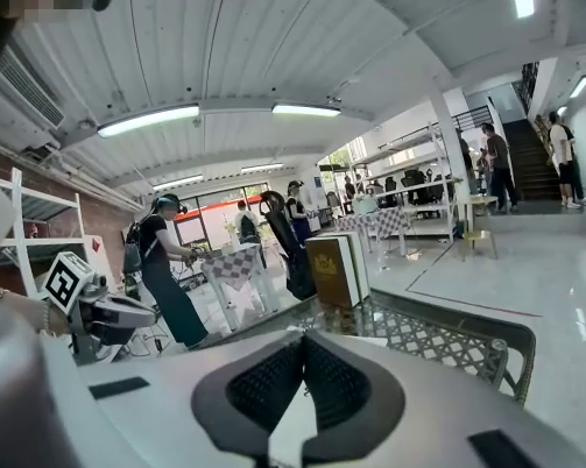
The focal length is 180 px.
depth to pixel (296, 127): 3.53 meters
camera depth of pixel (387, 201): 4.08 meters
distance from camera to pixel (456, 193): 2.26 meters
